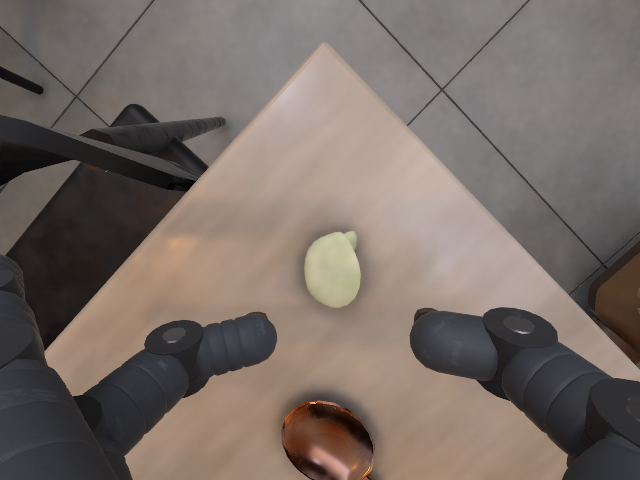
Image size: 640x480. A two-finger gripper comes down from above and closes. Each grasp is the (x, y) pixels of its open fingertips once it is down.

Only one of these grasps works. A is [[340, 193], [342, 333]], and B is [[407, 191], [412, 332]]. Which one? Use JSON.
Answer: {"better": "A", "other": "misses"}

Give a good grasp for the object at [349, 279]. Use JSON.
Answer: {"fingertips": [[280, 268], [381, 263]]}

